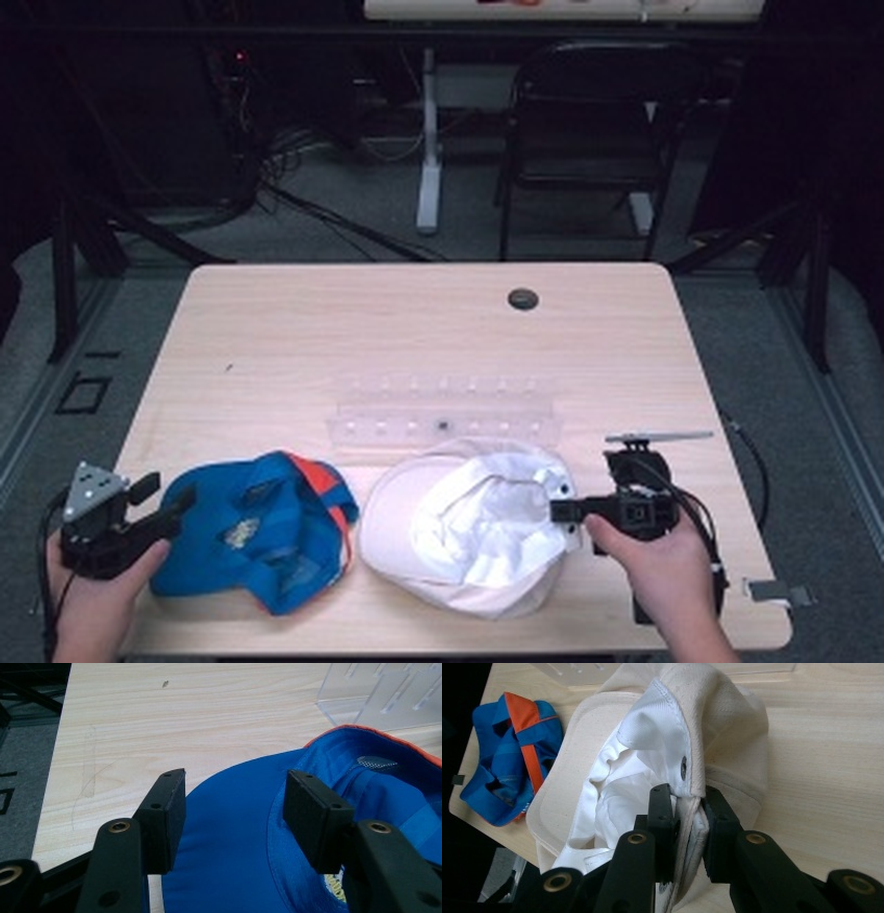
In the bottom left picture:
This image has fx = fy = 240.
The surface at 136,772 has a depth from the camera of 20.2 cm.
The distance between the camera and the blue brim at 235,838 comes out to 15.1 cm.
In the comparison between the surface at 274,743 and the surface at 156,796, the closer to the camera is the surface at 156,796.
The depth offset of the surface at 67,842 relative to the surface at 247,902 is 2.2 cm.
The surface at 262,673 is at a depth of 31.6 cm.
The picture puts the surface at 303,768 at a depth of 16.3 cm.
